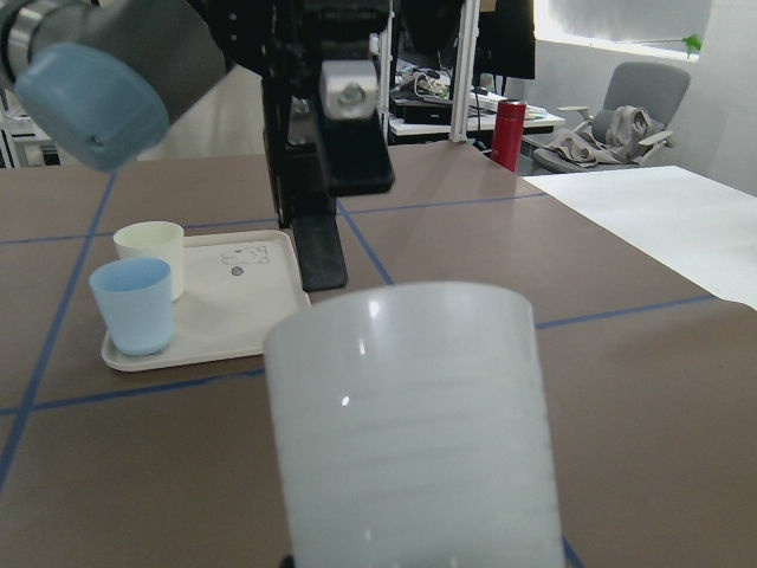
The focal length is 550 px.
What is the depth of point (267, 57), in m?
0.25
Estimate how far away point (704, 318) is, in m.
0.66
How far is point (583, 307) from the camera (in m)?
0.68
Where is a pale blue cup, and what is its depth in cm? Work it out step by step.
Location: (133, 286)
Opposite edges: (128, 259), (136, 355)
Span in pixels = √((136 − 128)² + (355 − 259)²) = 96 px
True span ≈ 10.1 cm
Distance from the camera = focal length × true span ÷ span in pixels = 550 × 10.1 ÷ 96 = 57.9 cm
